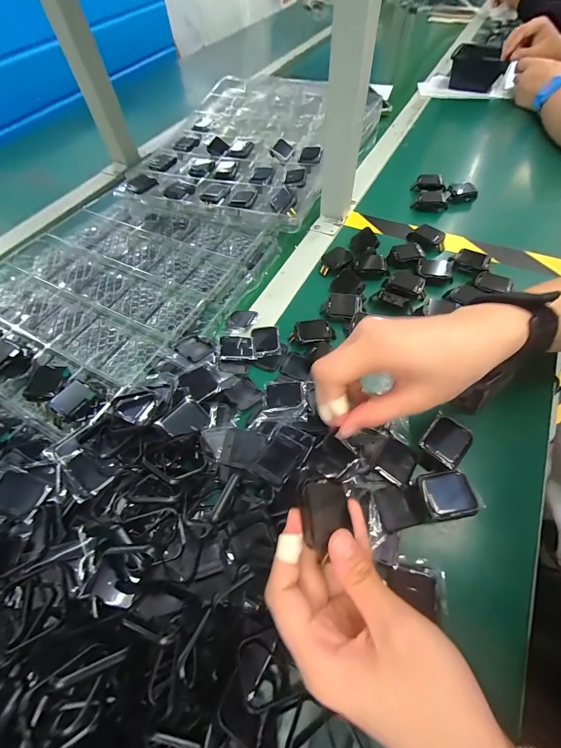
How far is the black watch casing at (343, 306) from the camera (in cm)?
37.1
